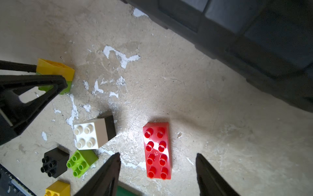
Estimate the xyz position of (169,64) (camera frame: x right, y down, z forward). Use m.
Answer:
(0.019, -0.041, 0.148)

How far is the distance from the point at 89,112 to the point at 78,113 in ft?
0.078

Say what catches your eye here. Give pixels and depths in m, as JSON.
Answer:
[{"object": "long red brick", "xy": [156, 150], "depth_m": 0.141}]

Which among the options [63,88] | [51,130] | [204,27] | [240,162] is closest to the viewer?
[204,27]

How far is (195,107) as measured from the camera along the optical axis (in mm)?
144

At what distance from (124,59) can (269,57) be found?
15.3 centimetres

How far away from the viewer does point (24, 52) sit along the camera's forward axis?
0.685ft

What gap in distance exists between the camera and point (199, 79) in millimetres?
141

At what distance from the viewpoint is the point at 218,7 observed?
6.8cm

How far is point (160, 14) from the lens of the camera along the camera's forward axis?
0.332ft

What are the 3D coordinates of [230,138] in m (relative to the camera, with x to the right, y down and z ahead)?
(0.093, 0.048, 0.137)

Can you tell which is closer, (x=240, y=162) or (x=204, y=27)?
(x=204, y=27)

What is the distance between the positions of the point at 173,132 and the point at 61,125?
203 millimetres

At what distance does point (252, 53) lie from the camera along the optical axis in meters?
0.075

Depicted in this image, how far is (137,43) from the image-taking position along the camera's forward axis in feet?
0.513

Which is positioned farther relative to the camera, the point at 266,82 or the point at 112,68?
the point at 112,68

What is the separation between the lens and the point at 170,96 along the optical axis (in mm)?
151

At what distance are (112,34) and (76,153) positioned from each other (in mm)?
178
